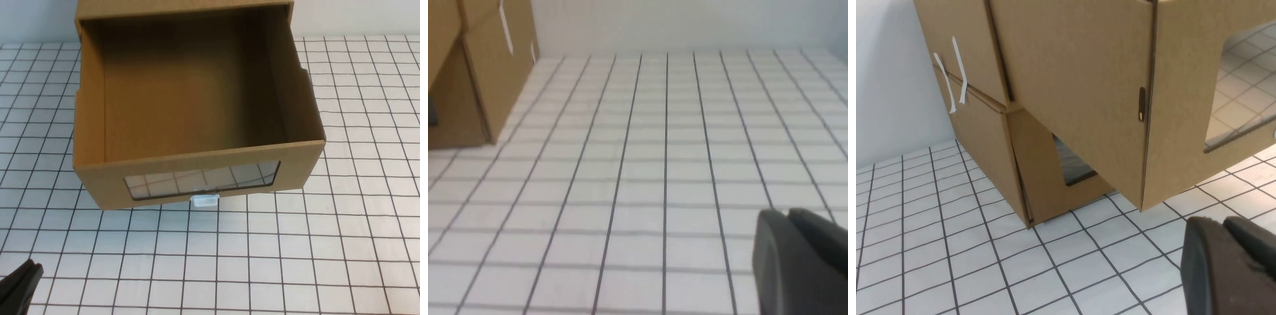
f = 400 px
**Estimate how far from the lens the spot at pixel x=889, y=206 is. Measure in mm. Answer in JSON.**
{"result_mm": 554}

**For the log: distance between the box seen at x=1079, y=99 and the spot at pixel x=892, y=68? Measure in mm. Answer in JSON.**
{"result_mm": 488}

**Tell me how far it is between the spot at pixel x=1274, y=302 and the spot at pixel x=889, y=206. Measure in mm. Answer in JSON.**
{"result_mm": 557}

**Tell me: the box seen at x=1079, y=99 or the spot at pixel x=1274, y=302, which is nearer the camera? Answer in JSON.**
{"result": "spot at pixel x=1274, y=302"}

